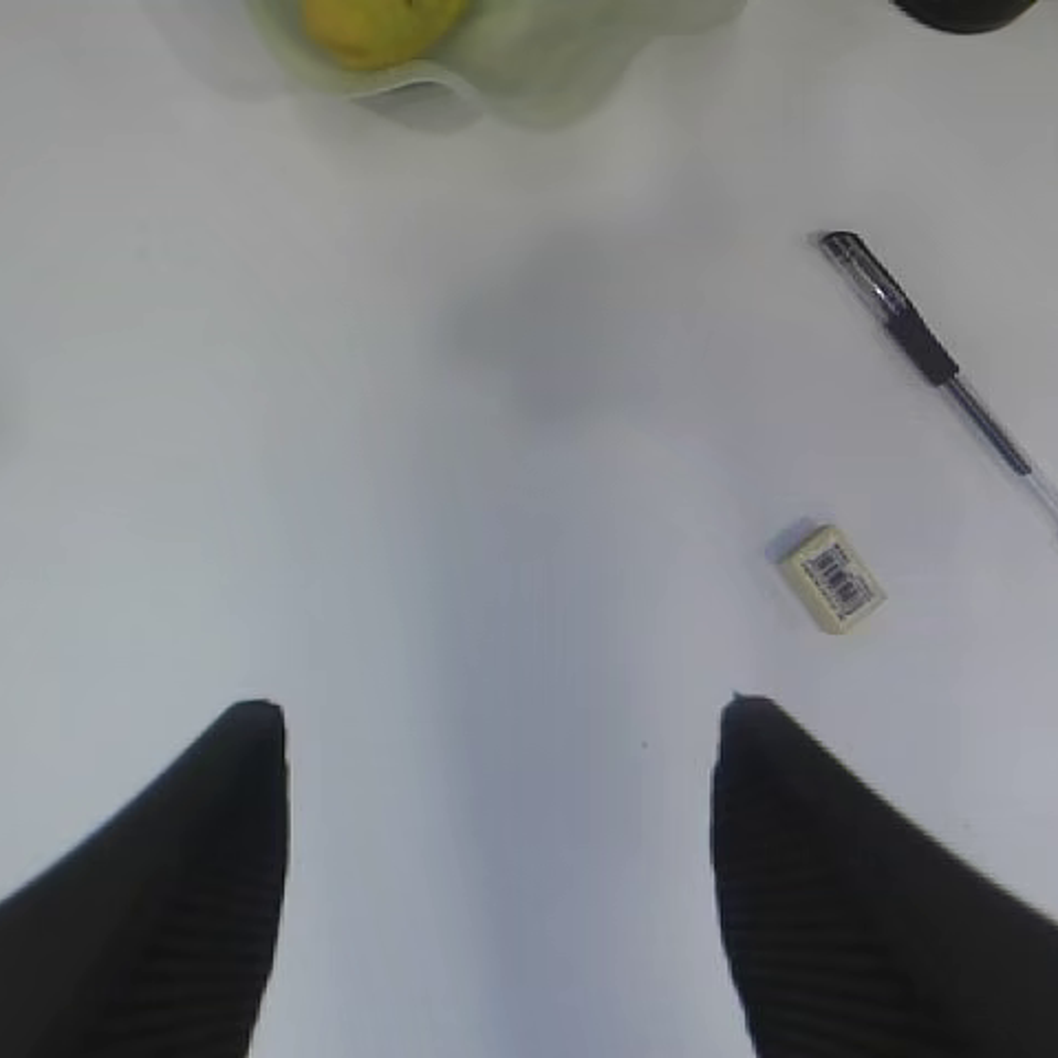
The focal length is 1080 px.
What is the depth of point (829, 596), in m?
0.37
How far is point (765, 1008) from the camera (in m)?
0.10
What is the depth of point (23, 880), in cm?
32.0
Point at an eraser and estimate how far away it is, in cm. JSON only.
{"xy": [834, 578], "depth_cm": 36.9}
